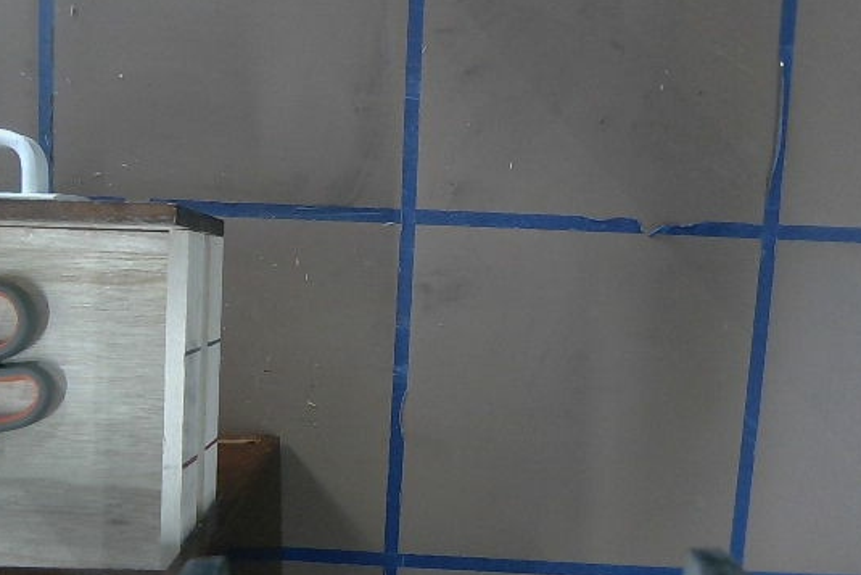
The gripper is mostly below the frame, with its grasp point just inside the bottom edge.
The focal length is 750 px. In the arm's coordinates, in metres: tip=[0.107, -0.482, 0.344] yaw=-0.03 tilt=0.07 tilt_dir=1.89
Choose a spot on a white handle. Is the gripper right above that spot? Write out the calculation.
White handle: pixel (29, 153)
Going straight down, the gripper lands at: (430, 365)
Offset right in the picture ≈ -0.188 m
Offset up in the picture ≈ 0.124 m
Picture right, in the arm's axes = (cos(yaw), sin(yaw)) = (cos(-0.03), sin(-0.03)) = (1.000, -0.030)
Picture up, in the arm's axes = (-sin(yaw), cos(yaw)) = (0.030, 1.000)
Move = offset right × picture right + offset up × picture up = -0.188 × (1.000, -0.030) + 0.124 × (0.030, 1.000) = (-0.184, 0.130) m
Target = tip + move = (0.107, -0.482) + (-0.184, 0.130) = (-0.077, -0.352) m
Distance to move = √((-0.184)² + 0.130²) = 0.225 m
Lined up (within 0.02 m)? 0.225 ≥ 0.02, so no
